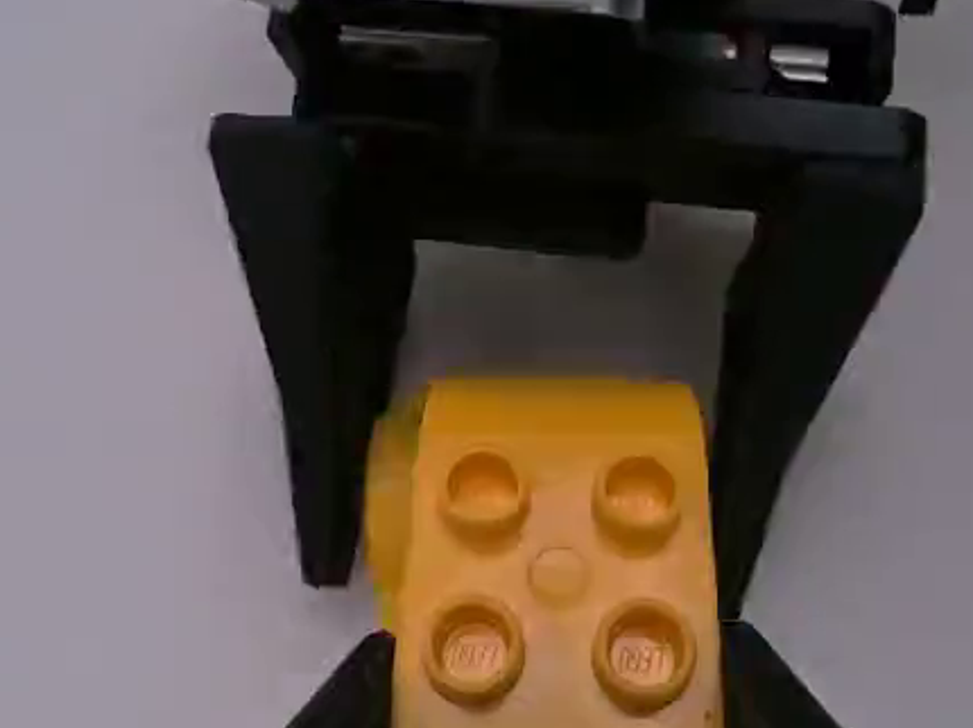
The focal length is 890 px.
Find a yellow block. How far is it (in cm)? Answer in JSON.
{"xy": [539, 527], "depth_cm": 9.2}
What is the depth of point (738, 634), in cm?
8.9
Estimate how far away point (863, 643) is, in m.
0.164
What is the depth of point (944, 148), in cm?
23.6
